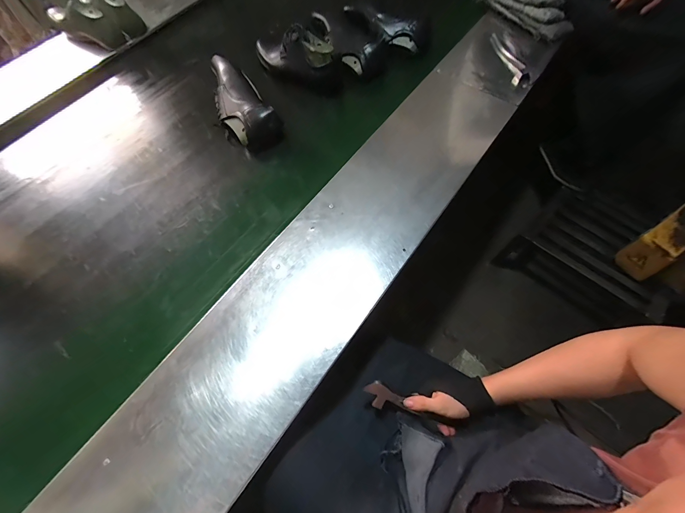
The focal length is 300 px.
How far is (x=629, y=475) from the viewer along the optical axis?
9.20 inches

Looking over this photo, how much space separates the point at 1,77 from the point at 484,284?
174.5 centimetres

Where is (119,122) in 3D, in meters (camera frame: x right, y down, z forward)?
(-0.566, -0.342, 0.773)

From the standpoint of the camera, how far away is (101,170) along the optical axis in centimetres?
70.3

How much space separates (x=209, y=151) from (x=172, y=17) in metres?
0.562

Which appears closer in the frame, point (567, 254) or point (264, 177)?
point (264, 177)

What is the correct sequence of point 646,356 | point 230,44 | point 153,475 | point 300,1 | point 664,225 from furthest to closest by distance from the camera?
point 300,1 > point 230,44 > point 664,225 > point 153,475 > point 646,356

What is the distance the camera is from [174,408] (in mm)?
457

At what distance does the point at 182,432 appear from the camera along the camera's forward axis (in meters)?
0.442

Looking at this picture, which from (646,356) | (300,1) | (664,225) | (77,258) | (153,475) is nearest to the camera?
(646,356)

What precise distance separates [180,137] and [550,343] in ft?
4.977

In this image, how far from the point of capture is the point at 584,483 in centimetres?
26.1

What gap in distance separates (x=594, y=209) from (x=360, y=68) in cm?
102.2

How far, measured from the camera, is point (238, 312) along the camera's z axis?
0.513 metres

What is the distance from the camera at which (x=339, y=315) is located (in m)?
0.508

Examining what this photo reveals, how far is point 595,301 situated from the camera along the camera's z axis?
115.7 cm

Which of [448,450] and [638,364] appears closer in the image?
[638,364]

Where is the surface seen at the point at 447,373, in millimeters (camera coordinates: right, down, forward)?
(203, 228, 591)

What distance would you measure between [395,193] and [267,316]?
1.099 ft

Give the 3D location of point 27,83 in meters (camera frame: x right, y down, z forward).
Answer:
(-0.870, -0.478, 0.839)

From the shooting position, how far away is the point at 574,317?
1205 millimetres

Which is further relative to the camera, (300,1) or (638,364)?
(300,1)

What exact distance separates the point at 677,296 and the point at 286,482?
1303 millimetres
